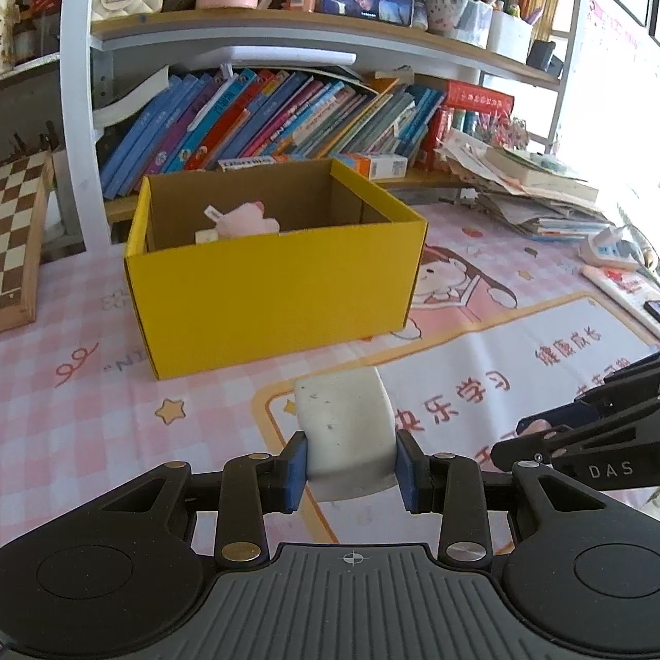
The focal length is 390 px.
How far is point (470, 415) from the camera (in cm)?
30.7
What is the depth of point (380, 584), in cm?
5.3
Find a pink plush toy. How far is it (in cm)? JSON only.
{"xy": [246, 220], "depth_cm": 38.0}
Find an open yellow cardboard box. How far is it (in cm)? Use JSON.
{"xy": [272, 285], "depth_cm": 28.4}
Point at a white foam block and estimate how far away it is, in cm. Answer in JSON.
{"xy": [346, 429], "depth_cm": 14.7}
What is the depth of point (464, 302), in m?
0.438
